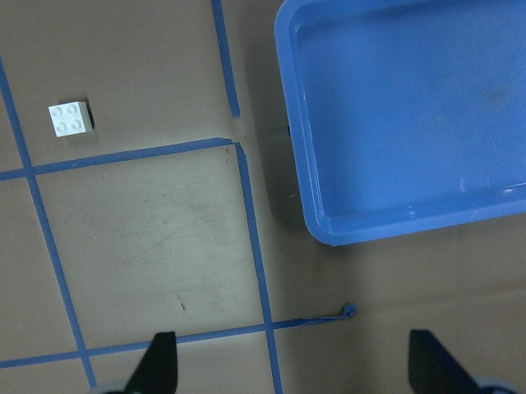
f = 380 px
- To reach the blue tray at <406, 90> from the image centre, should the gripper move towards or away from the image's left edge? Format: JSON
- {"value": "away from"}
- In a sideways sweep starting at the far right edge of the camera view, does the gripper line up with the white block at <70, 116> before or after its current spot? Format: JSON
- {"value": "after"}
